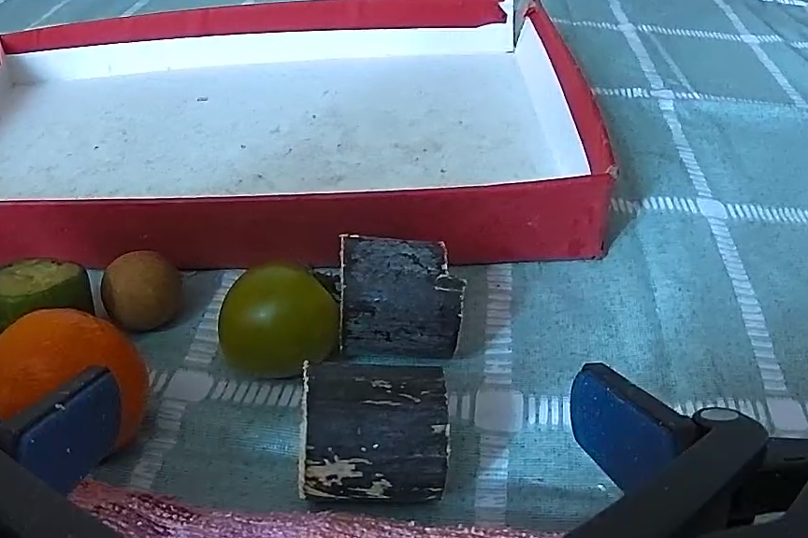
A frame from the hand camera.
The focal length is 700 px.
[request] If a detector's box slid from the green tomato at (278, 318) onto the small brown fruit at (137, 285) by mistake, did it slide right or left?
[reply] left
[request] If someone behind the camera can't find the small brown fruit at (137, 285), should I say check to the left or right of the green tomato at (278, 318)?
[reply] left
